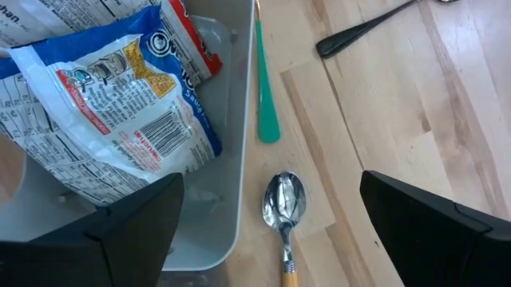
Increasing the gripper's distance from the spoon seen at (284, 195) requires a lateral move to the left.
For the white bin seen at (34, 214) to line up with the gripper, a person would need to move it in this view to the right.
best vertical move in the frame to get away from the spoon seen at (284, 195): up
